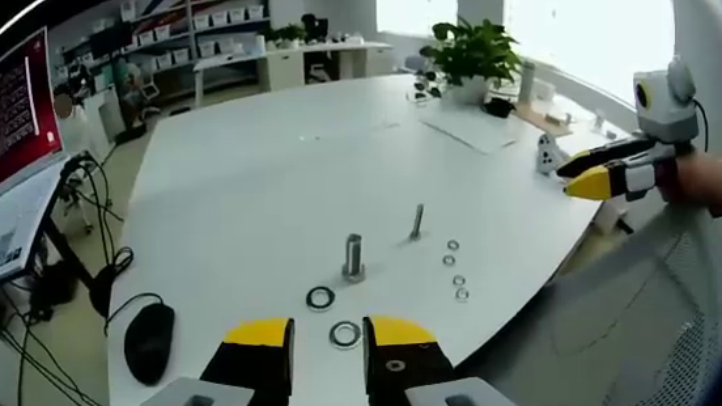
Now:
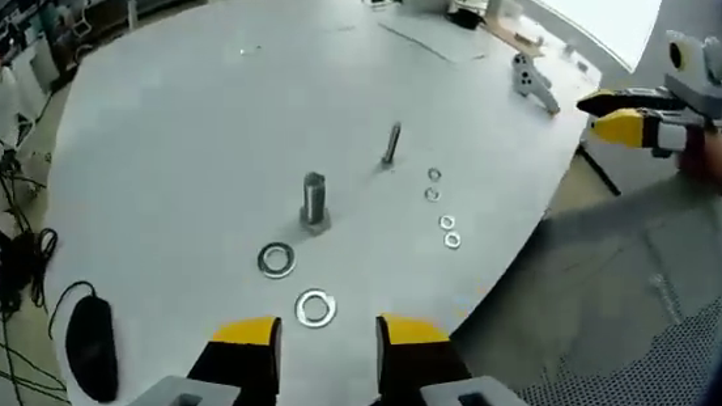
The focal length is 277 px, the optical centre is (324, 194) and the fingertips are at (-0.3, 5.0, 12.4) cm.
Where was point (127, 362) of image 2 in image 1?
[177, 358]
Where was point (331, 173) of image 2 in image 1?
[367, 237]
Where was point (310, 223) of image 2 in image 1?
[350, 274]
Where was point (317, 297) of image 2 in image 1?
[348, 328]
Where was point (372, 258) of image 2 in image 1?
[395, 304]
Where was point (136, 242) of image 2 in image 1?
[206, 273]
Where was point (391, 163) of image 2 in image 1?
[418, 235]
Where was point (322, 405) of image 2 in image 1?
out of view
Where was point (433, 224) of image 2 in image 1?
[448, 282]
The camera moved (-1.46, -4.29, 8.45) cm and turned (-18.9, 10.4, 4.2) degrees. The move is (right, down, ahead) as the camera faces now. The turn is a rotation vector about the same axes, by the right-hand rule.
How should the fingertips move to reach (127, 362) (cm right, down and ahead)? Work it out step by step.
Match in image 1: (177, 358)
Lens distortion: too large to triangulate
Depth by eye: about 18.0 cm
Right of the camera: about -19.2 cm
Down from the camera: about 16.3 cm
Offset = (right, down, depth) - fingertips = (-19.2, 16.3, 18.0) - (-0.3, 5.0, 12.4) = (-18.9, 11.3, 5.6) cm
Would the fingertips close on that exact spot? no
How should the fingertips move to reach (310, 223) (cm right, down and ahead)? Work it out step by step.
Match in image 1: (350, 274)
Lens distortion: too large to triangulate
Depth by eye: about 26.5 cm
Right of the camera = (x - centre x) * depth / focal length = (310 - 324) * 26.5 / 277 = -1.3 cm
Down from the camera = (y - centre y) * depth / focal length = (223 - 194) * 26.5 / 277 = 2.8 cm
Offset = (right, down, depth) - fingertips = (-1.3, 2.8, 26.5) - (-0.3, 5.0, 12.4) = (-1.0, -2.2, 14.1) cm
Would the fingertips close on that exact spot? no
